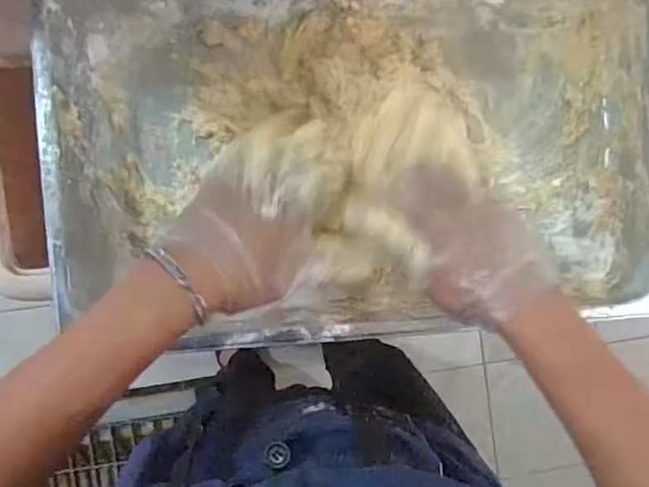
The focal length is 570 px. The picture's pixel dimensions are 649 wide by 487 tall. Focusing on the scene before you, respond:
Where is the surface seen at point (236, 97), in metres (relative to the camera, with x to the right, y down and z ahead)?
(-0.078, -0.131, 0.524)

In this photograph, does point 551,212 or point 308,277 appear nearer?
point 308,277

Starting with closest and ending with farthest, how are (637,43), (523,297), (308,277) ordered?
(523,297) < (308,277) < (637,43)

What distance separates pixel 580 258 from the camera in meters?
0.56

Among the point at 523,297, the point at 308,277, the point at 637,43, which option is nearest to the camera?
the point at 523,297

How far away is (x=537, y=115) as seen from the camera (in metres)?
0.55

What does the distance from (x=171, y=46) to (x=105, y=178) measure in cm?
13.1

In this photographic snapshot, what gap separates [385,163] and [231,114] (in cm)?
15.3

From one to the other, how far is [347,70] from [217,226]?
191 mm

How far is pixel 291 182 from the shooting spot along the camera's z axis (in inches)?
17.94

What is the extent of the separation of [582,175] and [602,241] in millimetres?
68

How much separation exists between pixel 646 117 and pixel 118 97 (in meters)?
0.47

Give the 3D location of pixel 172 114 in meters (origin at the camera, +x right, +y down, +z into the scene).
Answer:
(-0.135, -0.115, 0.522)

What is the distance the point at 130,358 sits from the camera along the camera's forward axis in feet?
1.11

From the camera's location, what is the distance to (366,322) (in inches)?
18.64

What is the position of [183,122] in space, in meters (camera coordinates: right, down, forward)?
(-0.126, -0.108, 0.524)

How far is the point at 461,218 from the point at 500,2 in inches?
9.63

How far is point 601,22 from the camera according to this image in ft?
1.77

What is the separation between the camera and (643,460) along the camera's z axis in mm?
342

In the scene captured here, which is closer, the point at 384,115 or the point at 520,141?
the point at 384,115

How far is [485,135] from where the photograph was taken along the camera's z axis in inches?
21.41

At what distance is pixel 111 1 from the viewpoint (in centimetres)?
51.5

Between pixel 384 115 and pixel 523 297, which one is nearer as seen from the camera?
pixel 523 297
